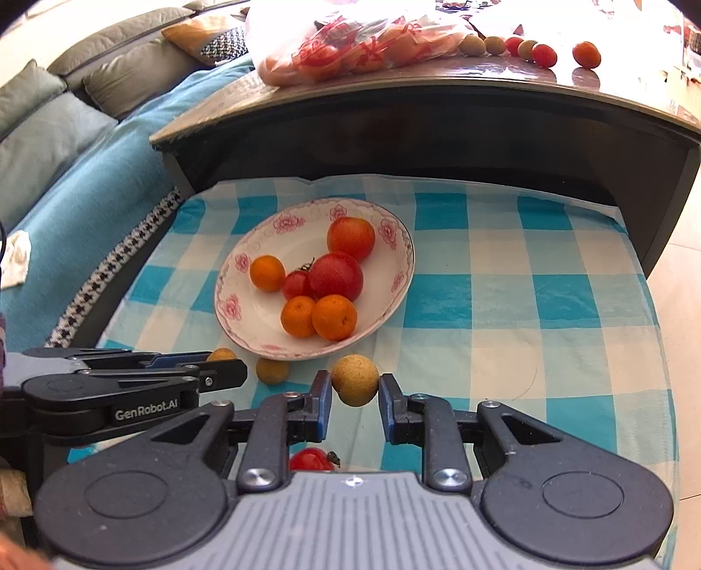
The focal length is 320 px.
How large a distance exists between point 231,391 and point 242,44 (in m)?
1.40

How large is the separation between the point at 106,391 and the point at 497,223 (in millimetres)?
339

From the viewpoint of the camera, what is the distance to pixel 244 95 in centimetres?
31.7

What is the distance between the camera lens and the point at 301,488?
5.4 centimetres

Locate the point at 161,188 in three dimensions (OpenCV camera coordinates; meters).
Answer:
(-0.287, -0.175, 0.406)

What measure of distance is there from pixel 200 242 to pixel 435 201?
294 mm

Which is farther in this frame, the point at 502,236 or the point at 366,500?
the point at 502,236

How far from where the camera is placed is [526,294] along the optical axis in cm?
24.9

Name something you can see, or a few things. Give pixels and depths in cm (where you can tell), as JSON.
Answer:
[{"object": "teal sofa", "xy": [88, 184], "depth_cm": 31.2}, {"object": "red tomato", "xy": [312, 459]}, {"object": "plate", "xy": [228, 307], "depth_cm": 28.3}, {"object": "dark low table", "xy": [438, 119], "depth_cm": 26.1}]

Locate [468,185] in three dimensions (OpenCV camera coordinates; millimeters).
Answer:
(117, -122, 302)

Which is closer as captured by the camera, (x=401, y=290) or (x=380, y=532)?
(x=380, y=532)

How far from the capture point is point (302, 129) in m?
0.30

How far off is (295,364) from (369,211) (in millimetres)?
162

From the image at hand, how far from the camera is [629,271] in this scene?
0.22 m

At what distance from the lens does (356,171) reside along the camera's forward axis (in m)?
0.34

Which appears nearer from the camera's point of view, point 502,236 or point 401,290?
point 401,290

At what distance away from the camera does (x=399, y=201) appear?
34.4 centimetres

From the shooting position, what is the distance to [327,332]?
0.24 meters
